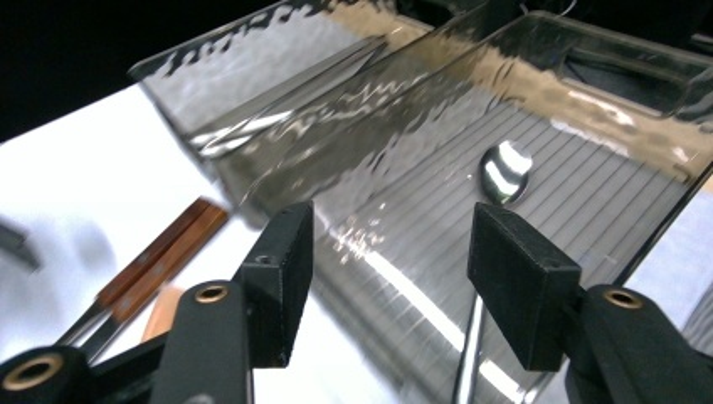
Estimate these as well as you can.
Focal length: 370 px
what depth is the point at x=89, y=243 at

The range from the camera to the point at x=89, y=243 is 27.9 centimeters.

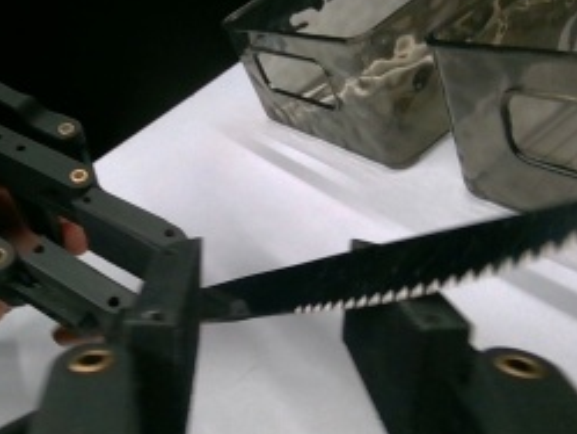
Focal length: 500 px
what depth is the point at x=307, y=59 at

The range from the camera to the point at x=307, y=59 is 27.6 centimeters.

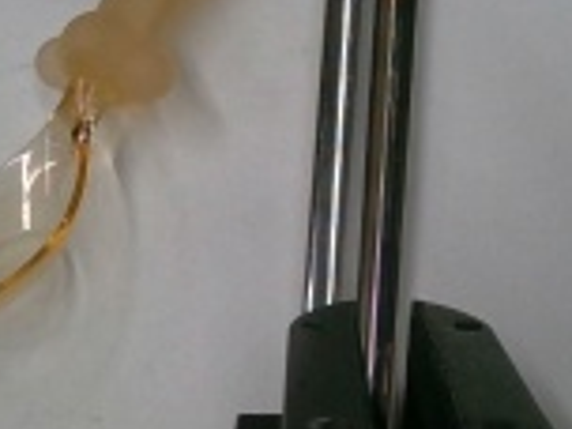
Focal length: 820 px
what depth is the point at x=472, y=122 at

The range from the camera to the point at x=472, y=122 is 13.3 centimeters.

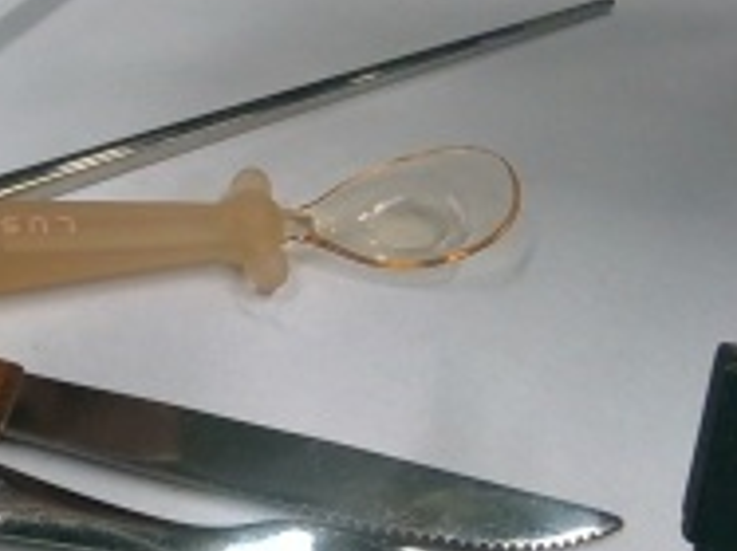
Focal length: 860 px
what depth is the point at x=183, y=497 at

The range from the camera to the point at x=183, y=497 is 14.0 centimeters.

